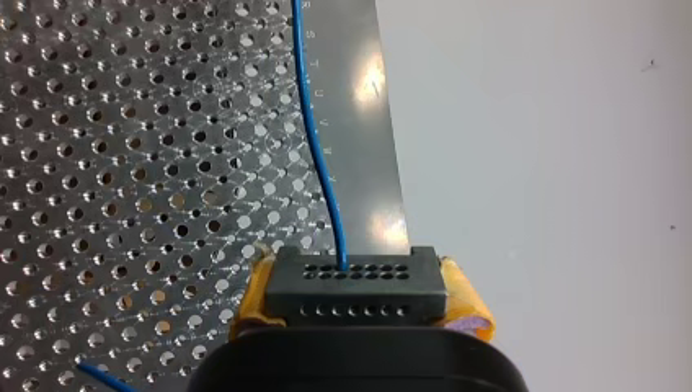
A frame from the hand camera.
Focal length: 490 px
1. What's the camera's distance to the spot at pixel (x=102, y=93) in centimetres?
Roughly 31.0 cm
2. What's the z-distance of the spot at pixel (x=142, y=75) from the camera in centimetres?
Roughly 31.4 cm
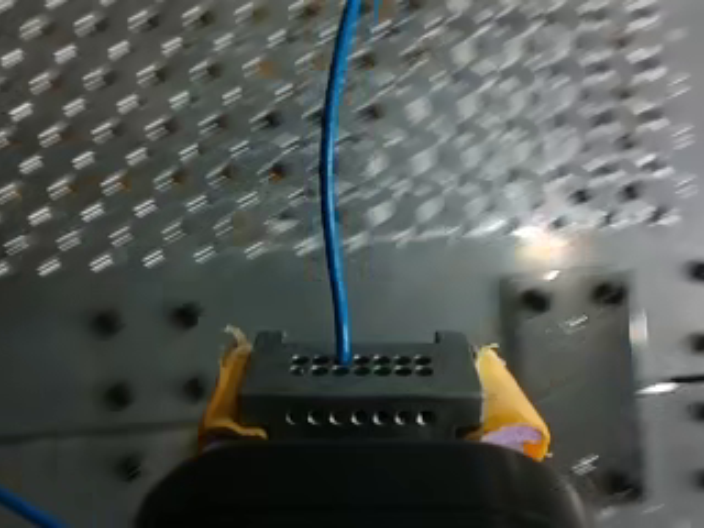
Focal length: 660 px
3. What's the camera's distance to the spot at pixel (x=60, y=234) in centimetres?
Roughly 25.7 cm
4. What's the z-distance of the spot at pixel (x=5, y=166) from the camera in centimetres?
Roughly 25.4 cm
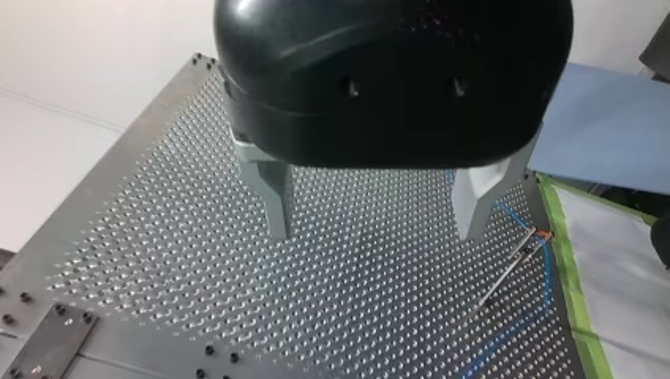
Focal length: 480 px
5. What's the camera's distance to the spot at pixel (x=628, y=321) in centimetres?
Roughly 84.2 cm
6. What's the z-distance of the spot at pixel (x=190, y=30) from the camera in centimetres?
Roughly 148.9 cm
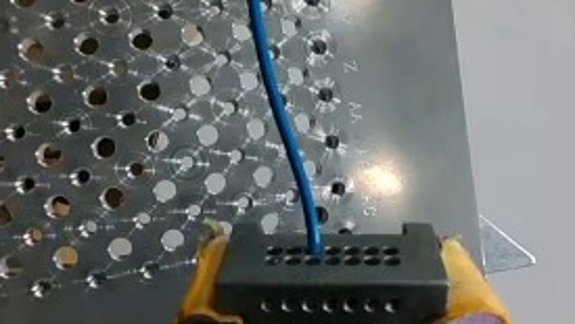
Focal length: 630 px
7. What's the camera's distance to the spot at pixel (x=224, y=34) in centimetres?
Roughly 25.7 cm
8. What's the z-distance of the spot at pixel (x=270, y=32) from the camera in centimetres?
Roughly 26.0 cm
